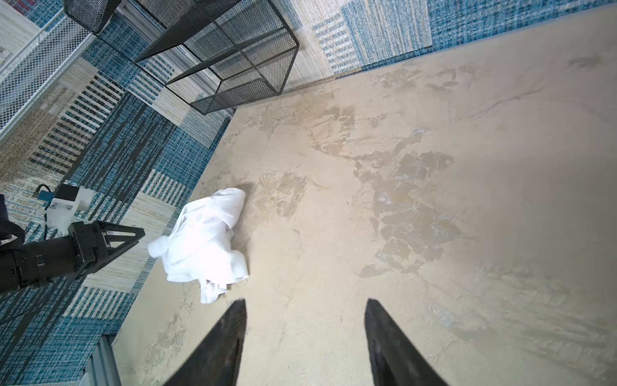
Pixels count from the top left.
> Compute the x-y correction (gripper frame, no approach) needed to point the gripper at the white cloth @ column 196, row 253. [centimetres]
It's 19.8cm left and 19.2cm down.
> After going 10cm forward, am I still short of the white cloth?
Yes.
